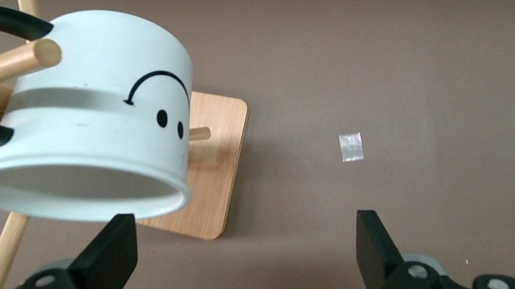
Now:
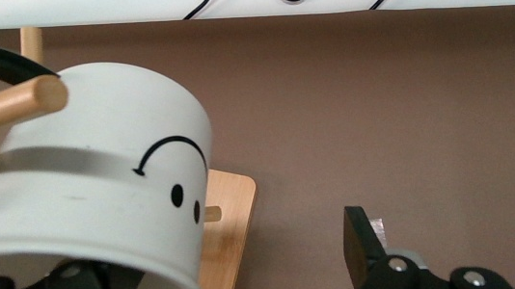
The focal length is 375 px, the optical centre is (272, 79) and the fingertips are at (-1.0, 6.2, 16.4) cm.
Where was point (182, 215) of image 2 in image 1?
[167, 133]
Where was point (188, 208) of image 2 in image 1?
[172, 128]
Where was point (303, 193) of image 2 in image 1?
[290, 112]
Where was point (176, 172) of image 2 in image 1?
[159, 100]
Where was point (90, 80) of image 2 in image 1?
[80, 28]
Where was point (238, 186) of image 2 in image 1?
[231, 108]
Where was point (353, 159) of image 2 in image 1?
[336, 81]
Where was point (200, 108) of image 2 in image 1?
[179, 45]
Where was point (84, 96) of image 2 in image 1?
[76, 43]
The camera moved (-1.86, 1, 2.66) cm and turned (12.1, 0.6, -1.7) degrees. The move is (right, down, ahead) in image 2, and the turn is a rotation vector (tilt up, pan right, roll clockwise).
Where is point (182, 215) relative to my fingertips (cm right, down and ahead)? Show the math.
In image 1: (167, 133)
Lens distortion: small
With the camera's turn undone = (167, 133) rotated by (-12.1, -0.6, 1.7) degrees = (154, 214)
Shift in x = 154 - 182 = -28 px
Pixels from centre = 154 - 272 = -118 px
Depth = (focal length * move right - pixels from centre * move ahead) / shift = (375 * (-1.86) - (-118) * 2.66) / (-28) = (-697.5 - (-313.88)) / (-28) = -383.62 / (-28) = 13.7 cm
Right of the camera = (x - centre x) * depth / focal length = (182 - 272) * 13.7 / 375 = -3.3 cm
Down from the camera = (y - centre y) * depth / focal length = (215 - 79) * 13.7 / 375 = 5.0 cm
From the fingertips = (right, down, depth) - fingertips = (-3.3, 5.0, 13.7) - (-1.0, 6.2, 16.4) = (-2.3, -1.2, -2.7) cm
Between the fingers? maybe
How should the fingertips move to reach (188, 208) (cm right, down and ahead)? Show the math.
In image 1: (172, 128)
Lens distortion: small
With the camera's turn undone = (172, 128) rotated by (-12.1, -0.6, 1.7) degrees = (160, 209)
Shift in x = 160 - 188 = -28 px
Pixels from centre = 160 - 272 = -112 px
Depth = (focal length * move right - pixels from centre * move ahead) / shift = (375 * (-1.86) - (-112) * 2.66) / (-28) = (-697.5 - (-297.92)) / (-28) = -399.58 / (-28) = 14.3 cm
Right of the camera = (x - centre x) * depth / focal length = (188 - 272) * 14.3 / 375 = -3.2 cm
Down from the camera = (y - centre y) * depth / focal length = (208 - 79) * 14.3 / 375 = 4.9 cm
From the fingertips = (right, down, depth) - fingertips = (-3.2, 4.9, 14.3) - (-1.0, 6.2, 16.4) = (-2.2, -1.3, -2.1) cm
Between the fingers? maybe
